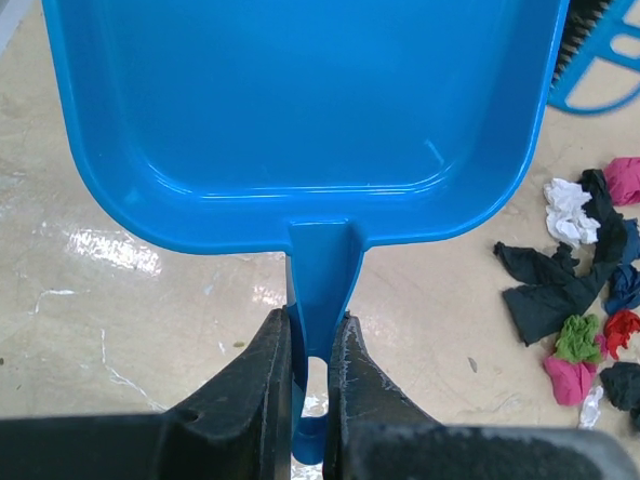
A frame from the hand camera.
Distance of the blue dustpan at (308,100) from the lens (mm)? 128 millimetres
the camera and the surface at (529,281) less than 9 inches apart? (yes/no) No
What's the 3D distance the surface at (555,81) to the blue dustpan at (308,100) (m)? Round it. 0.24 metres
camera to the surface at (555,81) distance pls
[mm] 294 millimetres
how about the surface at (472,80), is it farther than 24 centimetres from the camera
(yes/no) No
